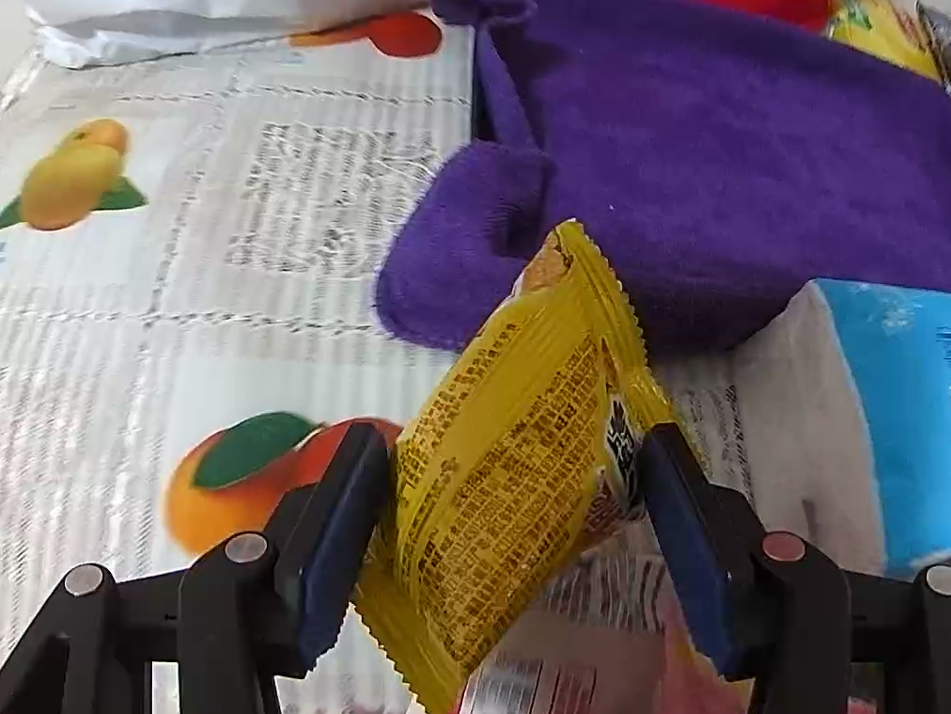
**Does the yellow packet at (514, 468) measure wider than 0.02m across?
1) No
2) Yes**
2)

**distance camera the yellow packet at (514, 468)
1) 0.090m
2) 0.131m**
1)

